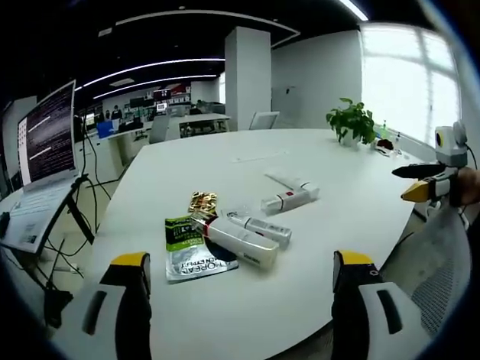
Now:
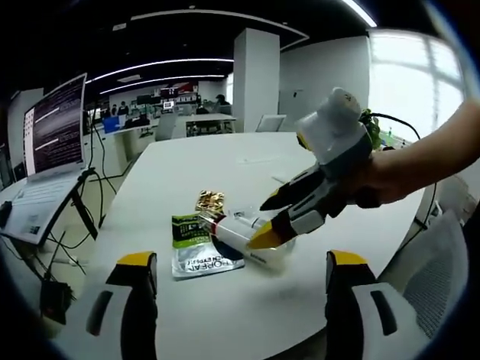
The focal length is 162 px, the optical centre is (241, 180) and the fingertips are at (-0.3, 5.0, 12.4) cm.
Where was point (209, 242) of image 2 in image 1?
[202, 244]
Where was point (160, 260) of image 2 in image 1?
[154, 262]
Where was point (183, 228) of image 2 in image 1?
[176, 231]
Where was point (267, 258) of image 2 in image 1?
[261, 258]
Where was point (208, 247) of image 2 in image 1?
[201, 249]
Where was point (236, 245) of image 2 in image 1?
[229, 246]
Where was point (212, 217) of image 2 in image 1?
[203, 218]
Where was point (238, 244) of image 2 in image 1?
[231, 245]
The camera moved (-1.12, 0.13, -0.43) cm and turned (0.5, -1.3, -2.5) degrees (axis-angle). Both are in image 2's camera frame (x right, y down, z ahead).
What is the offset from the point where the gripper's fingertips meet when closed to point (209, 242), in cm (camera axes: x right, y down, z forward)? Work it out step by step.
Match in image 1: (202, 244)
Lens distortion: small
Without the rotation = (202, 244) rotated by (-0.5, 1.3, 2.5) degrees = (203, 244)
Shift in x = 203 - 209 = -6 px, too small to triangulate
Depth by eye ≈ 27.8 cm
Right of the camera ≈ -5.9 cm
Down from the camera ≈ 11.4 cm
From the fingertips = (right, down, depth) - fingertips = (-5.9, 11.4, 27.8) - (-0.3, 5.0, 12.4) = (-5.6, 6.4, 15.4) cm
Would closing now pinch that exact spot? no
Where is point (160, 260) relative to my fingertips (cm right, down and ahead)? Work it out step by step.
Match in image 1: (154, 262)
Lens distortion: too large to triangulate
Depth by eye ≈ 23.5 cm
Right of the camera ≈ -14.2 cm
Down from the camera ≈ 14.0 cm
From the fingertips = (right, down, depth) - fingertips = (-14.2, 14.0, 23.5) - (-0.3, 5.0, 12.4) = (-13.9, 9.0, 11.1) cm
Would closing now pinch that exact spot? no
